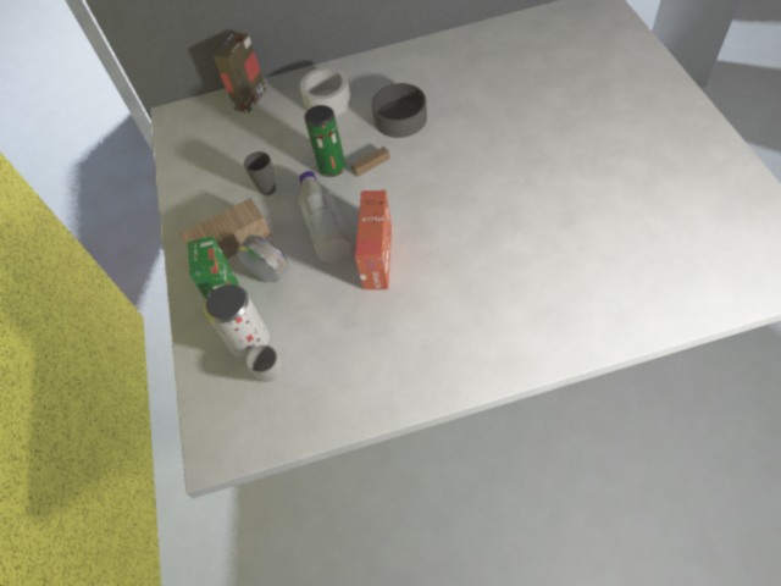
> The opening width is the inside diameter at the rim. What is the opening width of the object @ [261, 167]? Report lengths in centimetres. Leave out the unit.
4.5
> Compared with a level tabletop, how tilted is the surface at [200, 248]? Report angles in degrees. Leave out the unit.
0
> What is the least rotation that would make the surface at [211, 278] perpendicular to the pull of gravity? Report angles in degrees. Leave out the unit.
90
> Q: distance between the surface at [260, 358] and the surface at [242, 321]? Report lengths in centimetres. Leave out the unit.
8.8
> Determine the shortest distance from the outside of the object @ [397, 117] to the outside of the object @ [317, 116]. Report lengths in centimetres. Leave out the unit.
9.8
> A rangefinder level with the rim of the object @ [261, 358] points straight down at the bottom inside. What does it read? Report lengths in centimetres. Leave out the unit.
4.0
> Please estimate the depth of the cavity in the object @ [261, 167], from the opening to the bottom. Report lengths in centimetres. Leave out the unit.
7.0
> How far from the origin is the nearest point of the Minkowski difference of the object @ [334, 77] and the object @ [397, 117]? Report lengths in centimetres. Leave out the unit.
6.3
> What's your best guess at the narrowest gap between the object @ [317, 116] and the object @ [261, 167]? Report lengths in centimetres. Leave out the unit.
7.7
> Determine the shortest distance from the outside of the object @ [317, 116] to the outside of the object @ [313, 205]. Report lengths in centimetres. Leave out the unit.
2.2
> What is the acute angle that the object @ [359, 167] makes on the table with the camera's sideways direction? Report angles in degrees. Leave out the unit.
34
